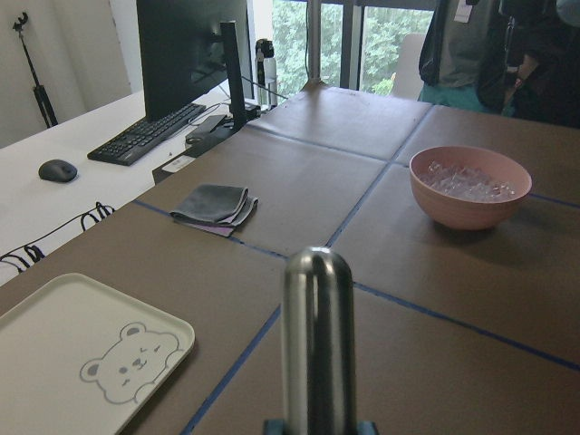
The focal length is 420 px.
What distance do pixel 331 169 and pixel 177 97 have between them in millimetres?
509

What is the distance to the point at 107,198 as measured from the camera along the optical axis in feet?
3.493

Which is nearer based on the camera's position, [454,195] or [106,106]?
[454,195]

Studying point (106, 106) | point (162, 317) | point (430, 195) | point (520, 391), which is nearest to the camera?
point (520, 391)

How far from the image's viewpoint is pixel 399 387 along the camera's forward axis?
0.507 m

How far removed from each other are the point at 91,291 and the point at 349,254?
41.1cm

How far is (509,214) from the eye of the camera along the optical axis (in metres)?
0.696

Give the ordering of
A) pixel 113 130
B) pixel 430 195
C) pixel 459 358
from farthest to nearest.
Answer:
pixel 113 130
pixel 430 195
pixel 459 358

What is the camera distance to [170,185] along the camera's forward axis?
89.5cm

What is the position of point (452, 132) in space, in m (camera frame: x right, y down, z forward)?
(0.417, -0.224, 1.084)

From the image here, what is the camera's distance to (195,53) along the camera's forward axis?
1168 mm

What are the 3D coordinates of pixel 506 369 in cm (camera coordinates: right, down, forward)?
(26.9, 18.6, 52.5)

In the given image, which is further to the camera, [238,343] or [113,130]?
[113,130]

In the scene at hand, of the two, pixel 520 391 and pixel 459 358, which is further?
pixel 459 358

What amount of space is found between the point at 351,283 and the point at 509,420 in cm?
45.8

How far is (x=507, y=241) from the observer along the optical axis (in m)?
0.728

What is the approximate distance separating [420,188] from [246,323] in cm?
36.2

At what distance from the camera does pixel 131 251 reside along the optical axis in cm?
71.8

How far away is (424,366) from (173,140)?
105.8cm

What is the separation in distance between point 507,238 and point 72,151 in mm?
1200

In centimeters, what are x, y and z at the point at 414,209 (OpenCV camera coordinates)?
(23.7, -2.0, 80.7)

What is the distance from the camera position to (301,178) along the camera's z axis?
0.912 m

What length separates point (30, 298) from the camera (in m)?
0.625
